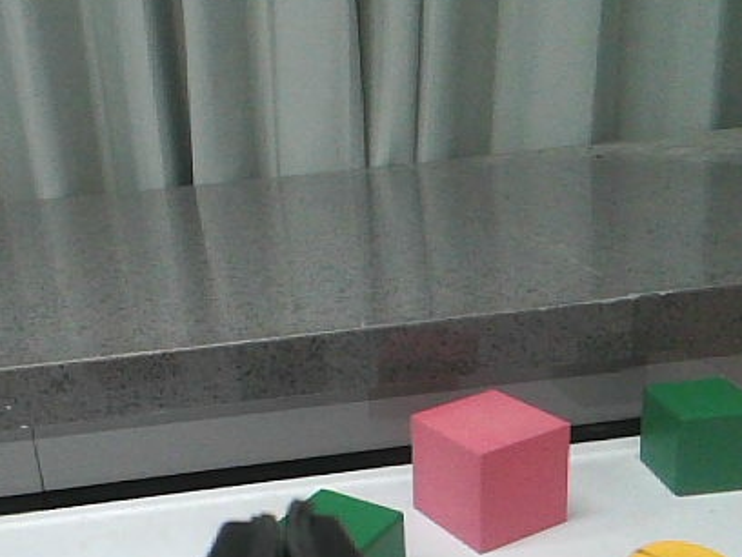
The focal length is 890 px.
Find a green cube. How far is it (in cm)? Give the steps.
Position in the image: (702, 428)
Opposite edges: (704, 379), (704, 492)
Apparent size = 492 - 379 = 113 px
Actual size: about 6.6 cm
Distance = focal length * actual size / apparent size = 890 * 6.6 / 113 = 52.0 cm
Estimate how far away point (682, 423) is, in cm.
49.1
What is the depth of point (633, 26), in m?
1.152
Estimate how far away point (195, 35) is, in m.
1.044
